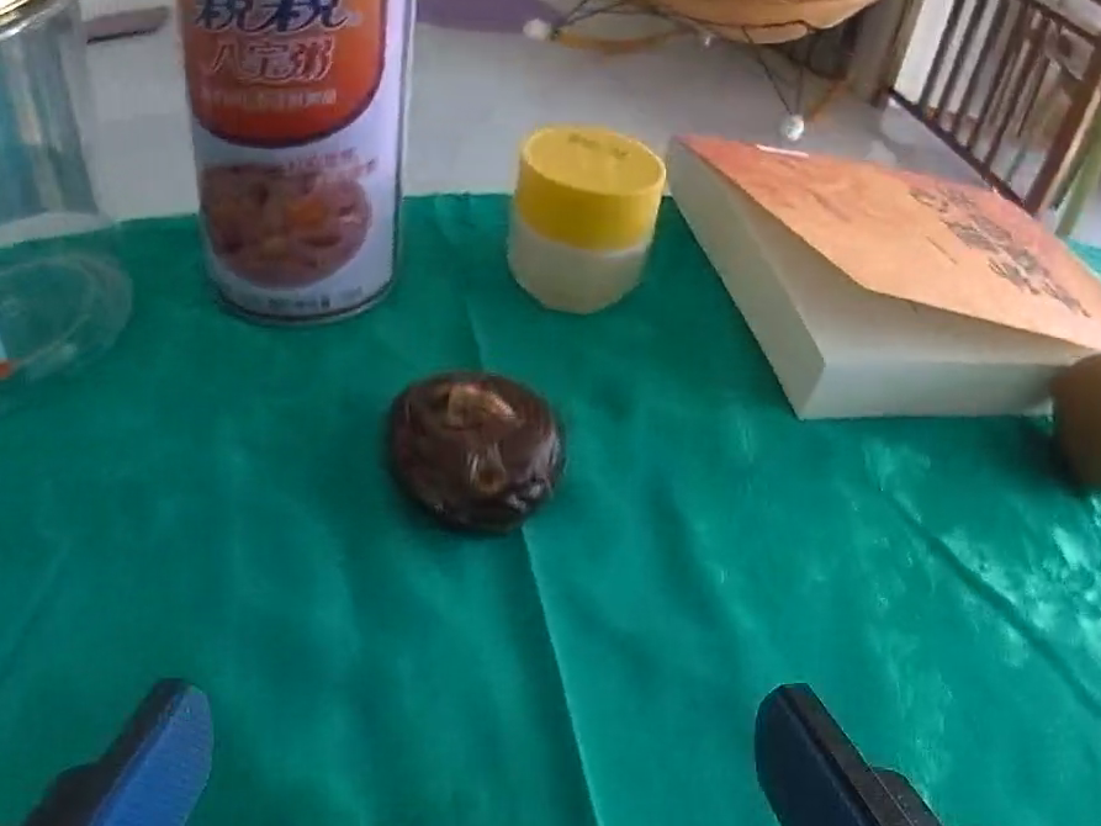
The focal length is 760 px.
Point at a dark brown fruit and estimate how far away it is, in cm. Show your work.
Position in the image: (471, 443)
Endpoints: (387, 453), (564, 453)
Size in pixels = 564 - 387 = 177 px
True size ≈ 4.1 cm
Distance = focal length · true size / size in pixels = 760 · 4.1 / 177 = 17.6 cm
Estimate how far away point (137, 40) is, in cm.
173.3
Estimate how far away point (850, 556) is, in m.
0.187
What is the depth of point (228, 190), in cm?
19.0
